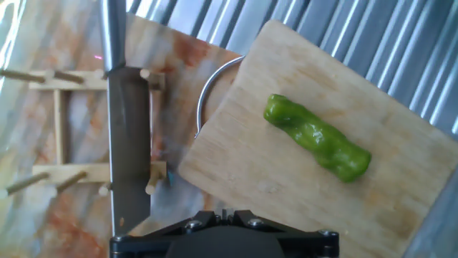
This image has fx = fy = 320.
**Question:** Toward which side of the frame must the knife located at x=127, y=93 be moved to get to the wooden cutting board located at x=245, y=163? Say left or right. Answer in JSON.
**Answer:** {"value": "right"}

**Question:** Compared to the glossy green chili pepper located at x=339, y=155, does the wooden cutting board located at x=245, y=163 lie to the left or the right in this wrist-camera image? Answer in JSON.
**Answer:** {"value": "left"}

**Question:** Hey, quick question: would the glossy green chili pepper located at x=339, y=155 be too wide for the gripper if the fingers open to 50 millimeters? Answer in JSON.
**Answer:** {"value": false}

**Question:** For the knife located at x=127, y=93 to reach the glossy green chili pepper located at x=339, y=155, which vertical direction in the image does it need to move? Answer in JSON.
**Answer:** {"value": "down"}

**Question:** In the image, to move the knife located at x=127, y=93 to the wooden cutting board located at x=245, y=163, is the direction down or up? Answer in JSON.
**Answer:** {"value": "down"}

